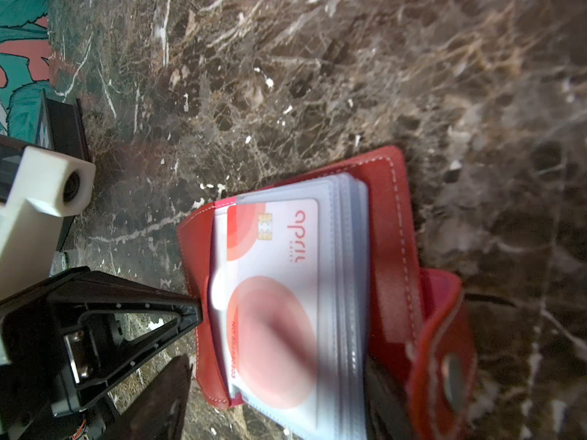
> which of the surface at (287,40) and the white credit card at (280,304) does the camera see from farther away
the surface at (287,40)
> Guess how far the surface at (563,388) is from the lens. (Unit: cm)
approx. 7.2 centimeters
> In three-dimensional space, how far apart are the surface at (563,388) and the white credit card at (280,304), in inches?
approx. 3.2 inches
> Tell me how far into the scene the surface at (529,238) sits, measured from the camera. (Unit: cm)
approx. 7.6 centimeters
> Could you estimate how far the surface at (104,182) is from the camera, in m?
approx. 0.279 meters
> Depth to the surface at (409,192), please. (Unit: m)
approx. 0.093 meters
